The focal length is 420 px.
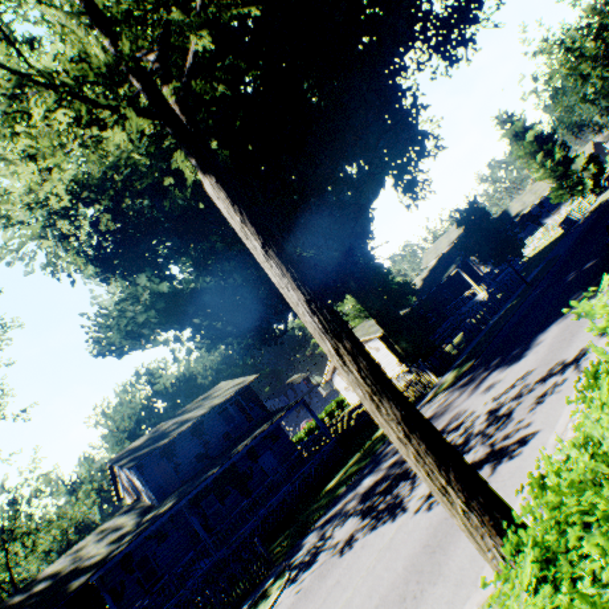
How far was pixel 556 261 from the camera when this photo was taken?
1300 inches

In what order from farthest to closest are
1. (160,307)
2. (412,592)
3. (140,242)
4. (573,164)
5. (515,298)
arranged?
(573,164) → (515,298) → (140,242) → (160,307) → (412,592)

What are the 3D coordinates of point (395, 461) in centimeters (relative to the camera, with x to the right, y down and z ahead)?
(364, 637, 1824)

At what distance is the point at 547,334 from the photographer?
702 inches

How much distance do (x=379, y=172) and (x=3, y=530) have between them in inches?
2273

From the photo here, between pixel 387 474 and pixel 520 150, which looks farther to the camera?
pixel 520 150

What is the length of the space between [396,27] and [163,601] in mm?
36434

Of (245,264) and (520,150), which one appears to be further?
(520,150)

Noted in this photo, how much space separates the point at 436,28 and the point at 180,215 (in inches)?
739

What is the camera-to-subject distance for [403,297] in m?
46.4

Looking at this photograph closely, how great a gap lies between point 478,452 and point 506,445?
1.16m

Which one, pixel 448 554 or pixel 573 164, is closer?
pixel 448 554

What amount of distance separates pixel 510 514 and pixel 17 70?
10.0 m

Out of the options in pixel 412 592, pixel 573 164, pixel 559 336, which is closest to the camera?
pixel 412 592

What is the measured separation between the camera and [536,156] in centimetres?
5280

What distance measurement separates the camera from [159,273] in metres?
26.9

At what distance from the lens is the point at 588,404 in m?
5.44

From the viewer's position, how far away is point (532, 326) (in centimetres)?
2091

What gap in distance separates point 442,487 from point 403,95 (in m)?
31.3

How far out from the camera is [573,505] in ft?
11.6

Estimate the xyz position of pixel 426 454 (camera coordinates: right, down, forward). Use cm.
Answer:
(194, 239, 719)

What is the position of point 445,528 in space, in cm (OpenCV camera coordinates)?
(314, 502, 1022)

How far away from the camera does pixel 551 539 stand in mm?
3594
